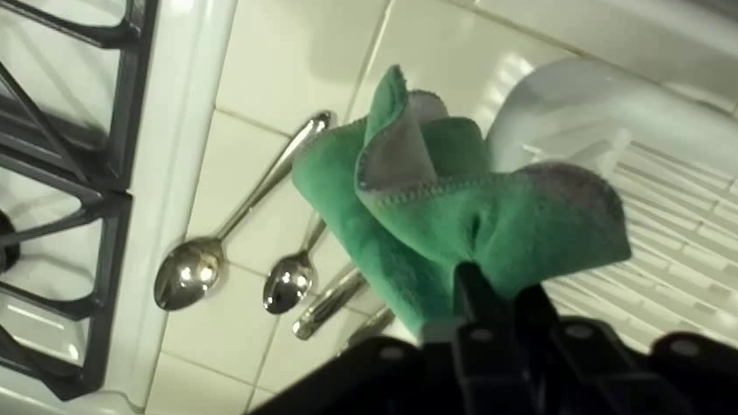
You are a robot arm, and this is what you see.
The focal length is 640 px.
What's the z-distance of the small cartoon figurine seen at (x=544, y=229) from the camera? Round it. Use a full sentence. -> I don't see the small cartoon figurine anywhere in the frame.
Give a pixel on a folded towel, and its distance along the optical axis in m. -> (x=527, y=224), 0.17 m
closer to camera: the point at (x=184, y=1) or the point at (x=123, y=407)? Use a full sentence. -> The point at (x=184, y=1) and the point at (x=123, y=407) differ in depth, and the closer of them is the point at (x=184, y=1).
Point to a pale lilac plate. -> The camera can't see the pale lilac plate from here.
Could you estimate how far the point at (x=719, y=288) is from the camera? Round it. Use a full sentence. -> From the viewpoint of this photo, the point at (x=719, y=288) is 0.39 m away.
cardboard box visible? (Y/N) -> N.
